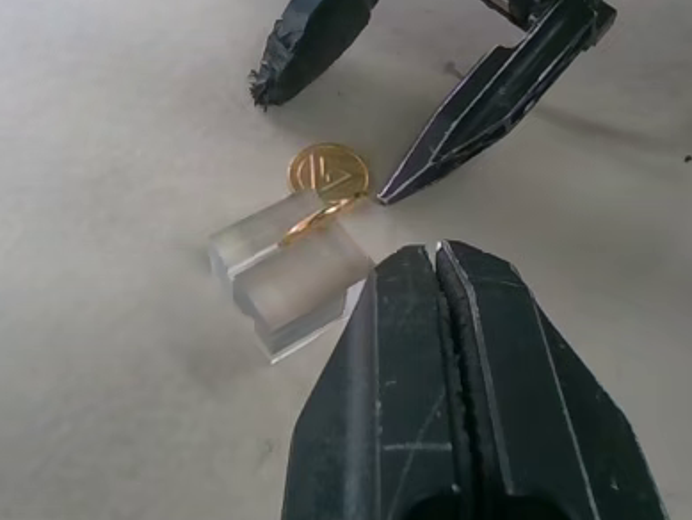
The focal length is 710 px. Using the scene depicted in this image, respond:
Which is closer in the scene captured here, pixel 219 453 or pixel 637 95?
pixel 219 453

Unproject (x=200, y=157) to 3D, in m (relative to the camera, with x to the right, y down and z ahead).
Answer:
(-0.040, -0.029, 0.194)

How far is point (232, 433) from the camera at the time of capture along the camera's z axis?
15.7cm

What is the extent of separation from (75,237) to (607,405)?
0.15 metres

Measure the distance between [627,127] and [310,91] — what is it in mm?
98

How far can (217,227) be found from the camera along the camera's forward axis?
0.602 ft

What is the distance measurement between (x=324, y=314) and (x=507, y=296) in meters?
0.09

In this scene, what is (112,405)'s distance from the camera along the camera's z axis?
15.7 cm

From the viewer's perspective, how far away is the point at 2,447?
0.15 m

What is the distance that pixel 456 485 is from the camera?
0.194 feet

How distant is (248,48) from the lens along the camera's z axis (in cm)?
21.6

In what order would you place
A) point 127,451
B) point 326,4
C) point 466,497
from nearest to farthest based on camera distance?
1. point 466,497
2. point 127,451
3. point 326,4

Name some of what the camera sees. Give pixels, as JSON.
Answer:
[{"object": "clear block", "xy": [289, 269]}]

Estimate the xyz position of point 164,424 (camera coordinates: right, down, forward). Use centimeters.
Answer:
(-4.0, 3.6, 15.6)

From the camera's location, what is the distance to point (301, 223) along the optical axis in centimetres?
16.7

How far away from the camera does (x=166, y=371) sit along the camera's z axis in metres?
0.16
